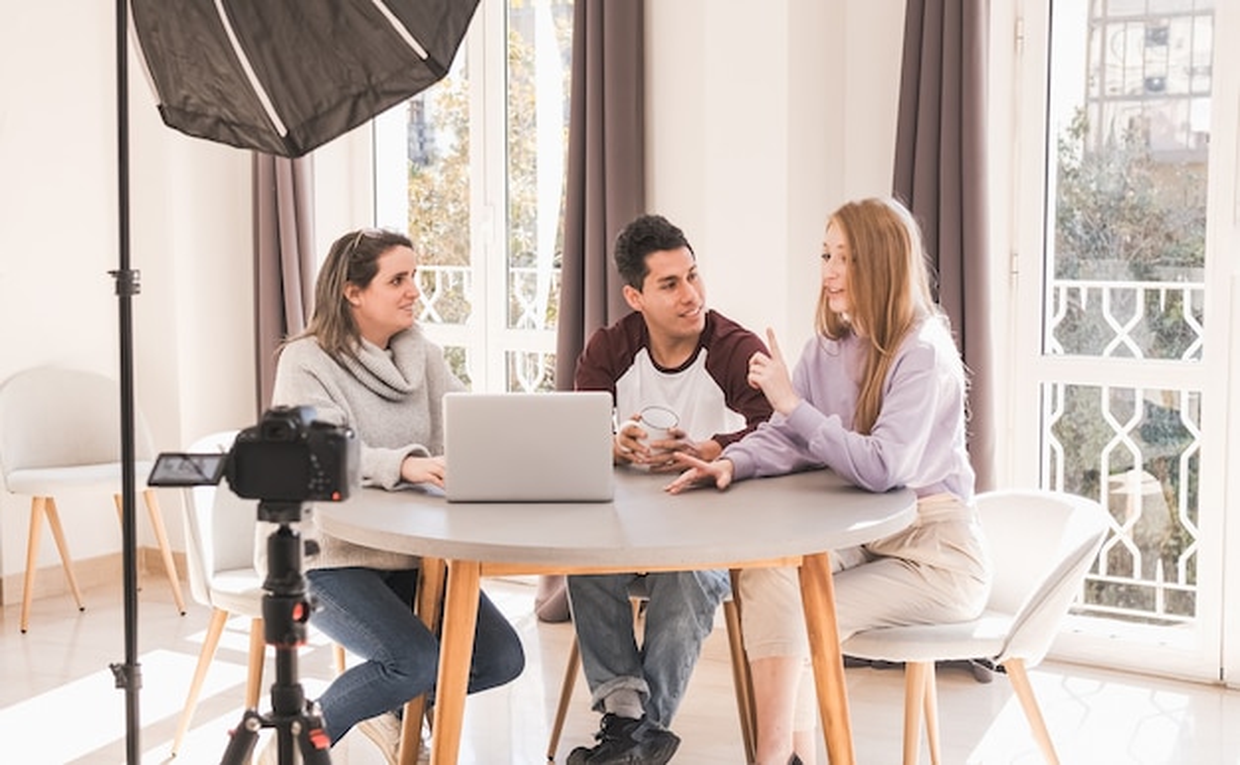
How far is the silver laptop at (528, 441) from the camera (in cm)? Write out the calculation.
Endpoints: (443, 447), (612, 447)
Real span ≈ 28.5 cm
Apparent span = 612 − 443 = 169 px
Focal length ≈ 1480 px
Depth = focal length × real span ÷ apparent span = 1480 × 28.5 ÷ 169 = 249.6 cm
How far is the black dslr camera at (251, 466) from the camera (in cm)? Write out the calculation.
Endpoints: (155, 458), (357, 458)
Real span ≈ 22.5 cm
Apparent span = 357 − 155 = 202 px
Depth = focal length × real span ÷ apparent span = 1480 × 22.5 ÷ 202 = 164.9 cm
